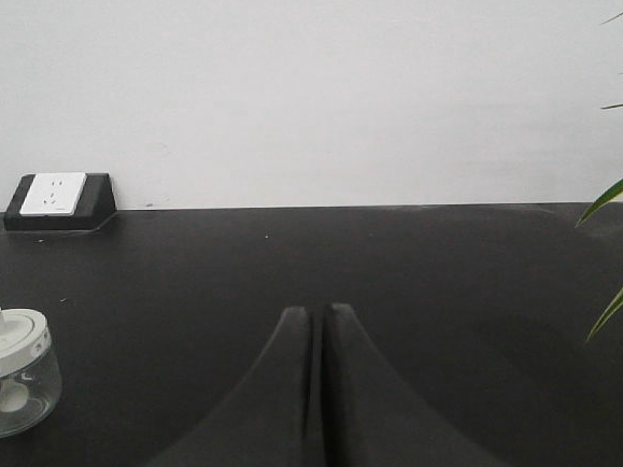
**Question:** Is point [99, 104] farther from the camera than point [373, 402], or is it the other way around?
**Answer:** Point [99, 104]

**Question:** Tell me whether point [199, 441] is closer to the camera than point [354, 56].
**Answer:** Yes

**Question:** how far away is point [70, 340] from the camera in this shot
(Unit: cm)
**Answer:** 56.9cm

